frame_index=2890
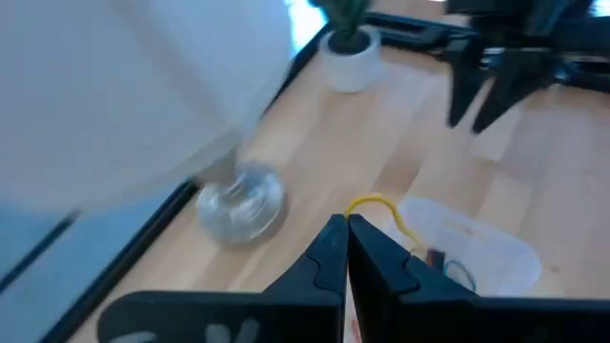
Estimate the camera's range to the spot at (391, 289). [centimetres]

6.0 centimeters

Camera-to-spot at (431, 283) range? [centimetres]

6.0 centimeters

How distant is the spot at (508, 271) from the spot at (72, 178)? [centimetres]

42.7 centimeters

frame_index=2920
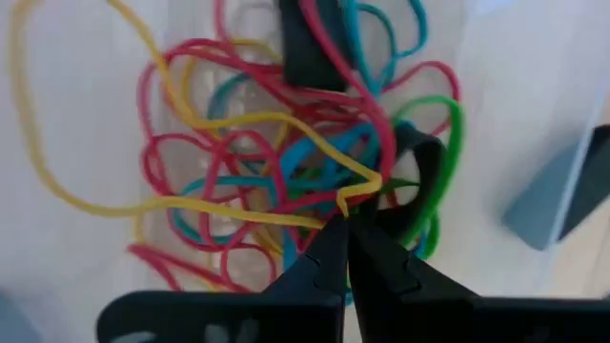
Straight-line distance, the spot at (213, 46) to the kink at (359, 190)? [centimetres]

7.3 centimeters

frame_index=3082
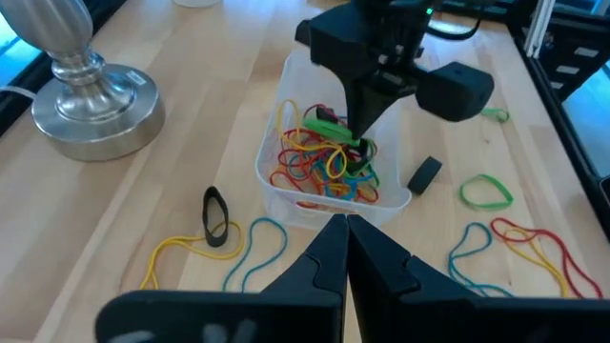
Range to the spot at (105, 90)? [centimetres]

32.7 centimeters

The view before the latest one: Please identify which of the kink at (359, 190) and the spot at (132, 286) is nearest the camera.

The kink at (359, 190)

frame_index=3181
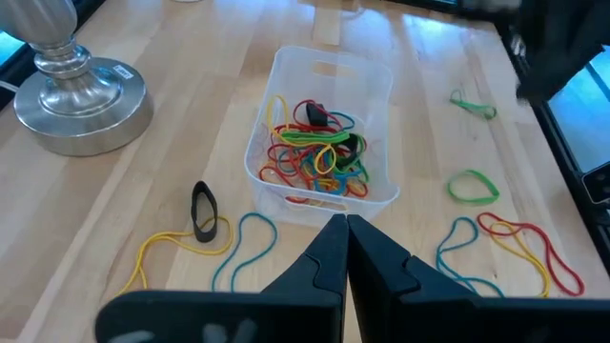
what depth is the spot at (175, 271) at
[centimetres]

28.1 centimeters

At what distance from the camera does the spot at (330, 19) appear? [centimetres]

56.8 centimeters

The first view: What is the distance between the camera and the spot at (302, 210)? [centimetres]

44.7 centimeters

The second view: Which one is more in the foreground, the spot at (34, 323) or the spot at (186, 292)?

The spot at (186, 292)

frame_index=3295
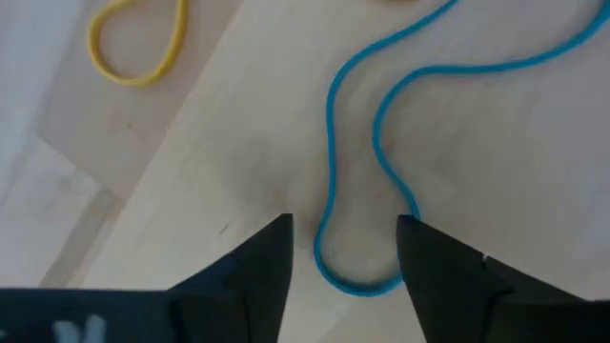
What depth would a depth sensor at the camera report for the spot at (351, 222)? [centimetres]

10.9 centimeters

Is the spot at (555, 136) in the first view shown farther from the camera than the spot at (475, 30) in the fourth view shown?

No

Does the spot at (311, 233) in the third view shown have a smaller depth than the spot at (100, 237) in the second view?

No

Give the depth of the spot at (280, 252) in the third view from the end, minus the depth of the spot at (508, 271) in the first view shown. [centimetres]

-5.2 centimeters

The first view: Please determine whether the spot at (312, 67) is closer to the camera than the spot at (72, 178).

No

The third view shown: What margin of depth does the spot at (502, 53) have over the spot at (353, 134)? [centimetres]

24.7 centimeters

